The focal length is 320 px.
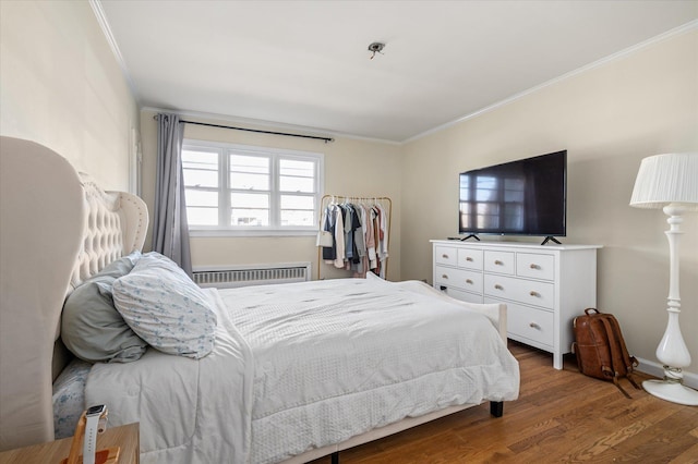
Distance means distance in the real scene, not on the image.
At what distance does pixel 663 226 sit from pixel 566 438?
5.54 feet

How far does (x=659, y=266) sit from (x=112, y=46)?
13.9 ft

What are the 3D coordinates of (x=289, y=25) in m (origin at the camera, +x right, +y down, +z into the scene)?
(-0.40, -1.38, 2.17)

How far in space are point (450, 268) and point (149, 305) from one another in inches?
117

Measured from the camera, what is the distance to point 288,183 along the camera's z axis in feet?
14.4

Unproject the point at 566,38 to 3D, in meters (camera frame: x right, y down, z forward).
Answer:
(1.54, -1.37, 2.30)

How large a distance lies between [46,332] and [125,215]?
1628mm

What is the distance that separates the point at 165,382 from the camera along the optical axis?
1.11 m

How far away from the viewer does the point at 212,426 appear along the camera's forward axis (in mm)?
1137

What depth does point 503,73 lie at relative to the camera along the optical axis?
2.82 meters

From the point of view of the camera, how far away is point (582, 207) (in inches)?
108

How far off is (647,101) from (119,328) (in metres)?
3.49

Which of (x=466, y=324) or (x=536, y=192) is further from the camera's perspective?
(x=536, y=192)

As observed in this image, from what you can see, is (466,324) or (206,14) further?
(206,14)

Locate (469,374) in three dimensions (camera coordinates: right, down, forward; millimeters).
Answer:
(615, 727, 1656)

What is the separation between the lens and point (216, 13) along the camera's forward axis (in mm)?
2055

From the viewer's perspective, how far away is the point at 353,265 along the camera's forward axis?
4.43 meters

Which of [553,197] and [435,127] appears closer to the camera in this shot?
[553,197]

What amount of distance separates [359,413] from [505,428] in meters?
0.89

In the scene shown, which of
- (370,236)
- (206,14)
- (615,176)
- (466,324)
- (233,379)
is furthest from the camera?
(370,236)

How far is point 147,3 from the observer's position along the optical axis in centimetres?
197

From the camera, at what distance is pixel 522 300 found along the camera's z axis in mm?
2725

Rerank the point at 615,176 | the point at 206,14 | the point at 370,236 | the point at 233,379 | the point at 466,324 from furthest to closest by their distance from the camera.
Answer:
1. the point at 370,236
2. the point at 615,176
3. the point at 206,14
4. the point at 466,324
5. the point at 233,379
